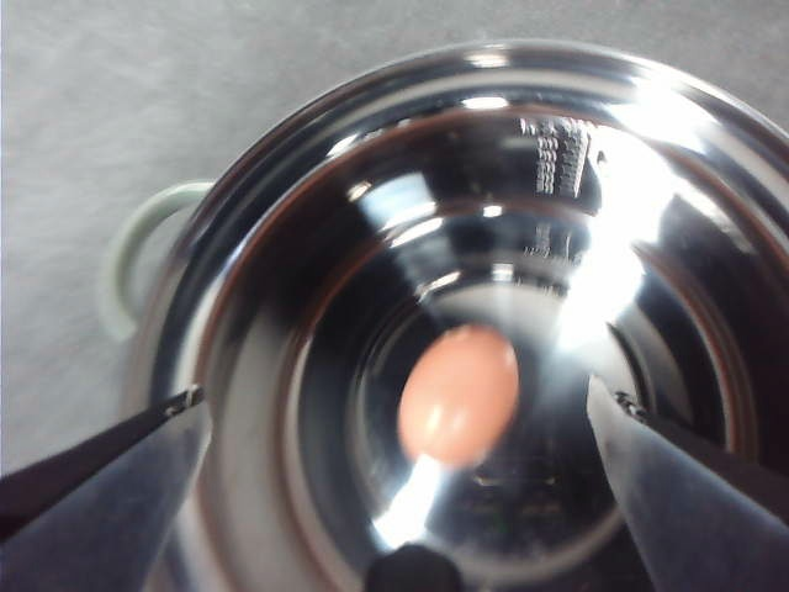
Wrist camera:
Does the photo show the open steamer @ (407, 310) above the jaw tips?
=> yes
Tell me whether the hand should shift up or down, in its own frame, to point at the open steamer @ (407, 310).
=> down
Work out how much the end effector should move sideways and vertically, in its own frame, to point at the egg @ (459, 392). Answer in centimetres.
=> 2.1 centimetres right / 3.8 centimetres down
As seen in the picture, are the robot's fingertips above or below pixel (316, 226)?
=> below
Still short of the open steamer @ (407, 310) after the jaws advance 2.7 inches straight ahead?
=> yes
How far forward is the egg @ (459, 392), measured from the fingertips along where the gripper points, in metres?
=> 0.067 metres
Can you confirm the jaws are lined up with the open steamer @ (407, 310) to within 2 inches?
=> yes
